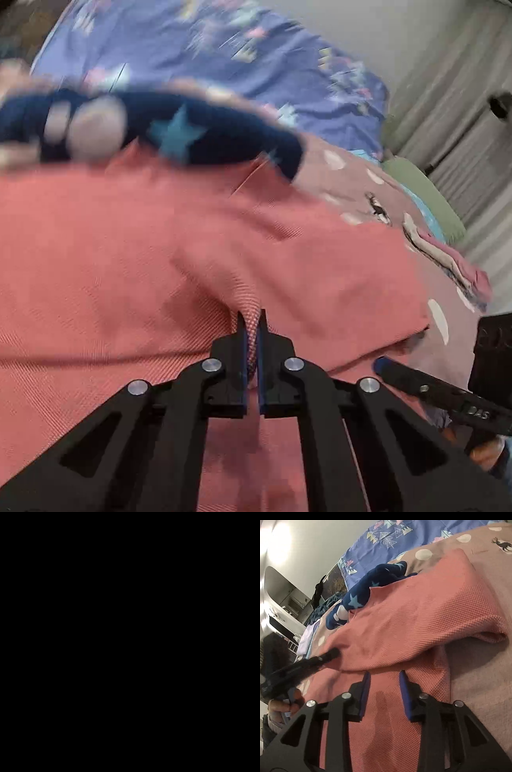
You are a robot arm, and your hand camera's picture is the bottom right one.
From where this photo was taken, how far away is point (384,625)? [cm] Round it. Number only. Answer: 17
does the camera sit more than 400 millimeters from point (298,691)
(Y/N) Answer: N
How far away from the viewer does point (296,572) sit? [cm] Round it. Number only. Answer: 116
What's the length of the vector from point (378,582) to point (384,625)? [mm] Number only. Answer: 154
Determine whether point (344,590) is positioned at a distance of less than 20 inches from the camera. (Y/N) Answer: N
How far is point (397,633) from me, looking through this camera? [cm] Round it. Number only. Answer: 15
